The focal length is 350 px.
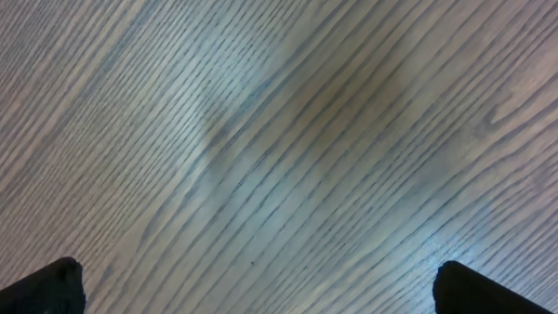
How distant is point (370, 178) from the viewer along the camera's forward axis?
0.226m

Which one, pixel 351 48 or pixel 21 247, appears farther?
pixel 21 247

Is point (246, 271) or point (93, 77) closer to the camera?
point (93, 77)

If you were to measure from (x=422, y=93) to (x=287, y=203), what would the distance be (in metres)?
0.107

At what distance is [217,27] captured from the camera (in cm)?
20.7

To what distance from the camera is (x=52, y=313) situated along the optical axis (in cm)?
7.8

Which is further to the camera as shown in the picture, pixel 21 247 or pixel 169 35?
pixel 21 247

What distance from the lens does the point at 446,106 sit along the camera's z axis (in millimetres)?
215

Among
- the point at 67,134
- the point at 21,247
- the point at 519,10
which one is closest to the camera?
the point at 519,10

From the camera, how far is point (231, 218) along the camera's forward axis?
0.770 feet

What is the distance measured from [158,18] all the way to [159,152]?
0.270 feet

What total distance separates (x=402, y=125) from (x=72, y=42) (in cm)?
21.0

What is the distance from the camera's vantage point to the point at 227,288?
0.247m

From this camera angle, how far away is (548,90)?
0.211 metres

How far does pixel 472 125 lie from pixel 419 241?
8.2cm

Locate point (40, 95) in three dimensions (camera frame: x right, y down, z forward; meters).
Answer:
(-0.154, -0.039, 0.219)

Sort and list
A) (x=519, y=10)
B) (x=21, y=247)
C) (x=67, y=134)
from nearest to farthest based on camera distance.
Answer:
(x=519, y=10) → (x=67, y=134) → (x=21, y=247)

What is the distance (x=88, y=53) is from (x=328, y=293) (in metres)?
0.223

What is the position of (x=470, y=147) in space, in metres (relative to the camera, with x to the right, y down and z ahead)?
(0.119, -0.006, 0.220)

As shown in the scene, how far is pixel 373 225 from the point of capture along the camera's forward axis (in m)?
0.233

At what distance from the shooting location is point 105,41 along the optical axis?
21.0 centimetres

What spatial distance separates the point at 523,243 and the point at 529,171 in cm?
4.8

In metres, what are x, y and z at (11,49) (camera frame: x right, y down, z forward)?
(-0.169, -0.068, 0.212)
